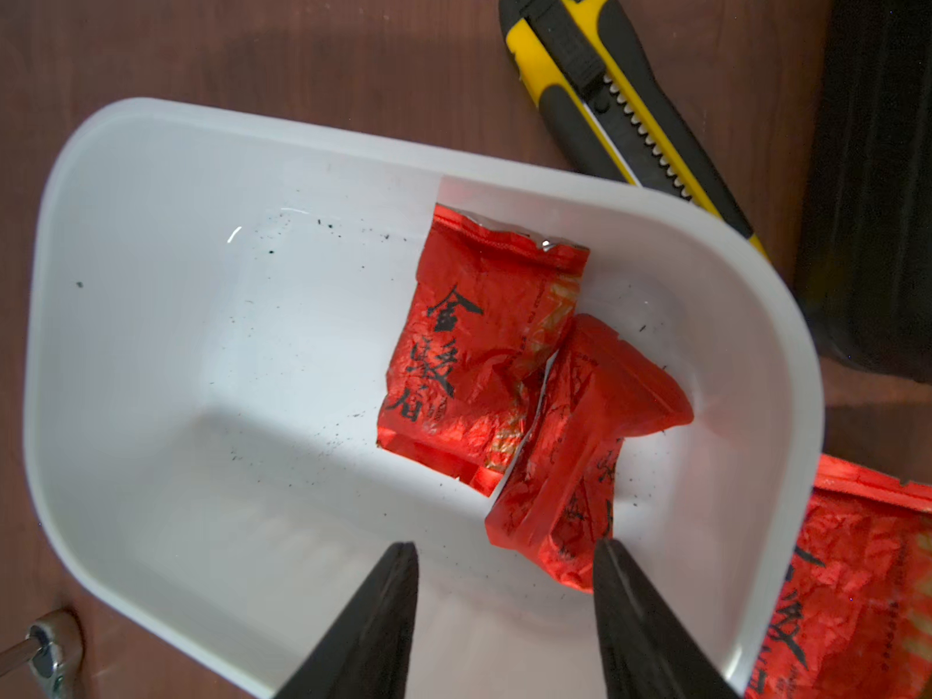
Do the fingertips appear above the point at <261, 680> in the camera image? Yes.
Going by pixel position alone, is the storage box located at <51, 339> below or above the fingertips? In the picture, the storage box located at <51, 339> is above the fingertips.
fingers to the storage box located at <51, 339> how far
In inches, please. It measures 7.4 in.
